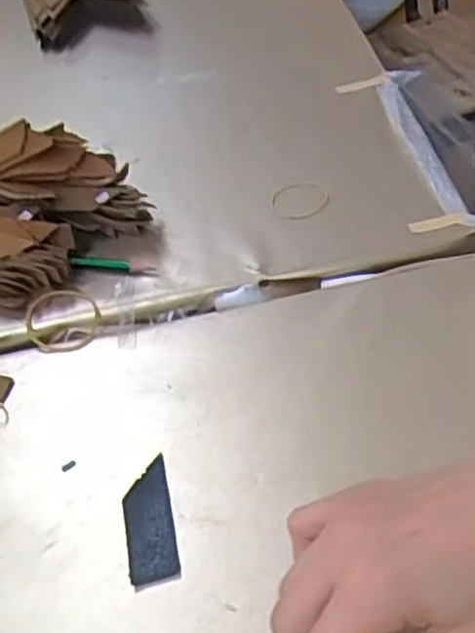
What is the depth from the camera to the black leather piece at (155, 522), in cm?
34.9
